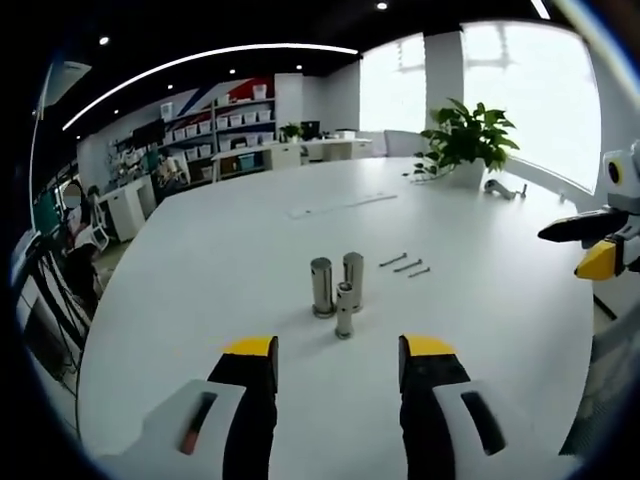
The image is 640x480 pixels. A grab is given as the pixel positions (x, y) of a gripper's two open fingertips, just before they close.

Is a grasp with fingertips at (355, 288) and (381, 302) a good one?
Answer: No

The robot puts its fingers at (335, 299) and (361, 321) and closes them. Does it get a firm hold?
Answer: Yes

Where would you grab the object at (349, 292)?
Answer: [[325, 312], [364, 312]]

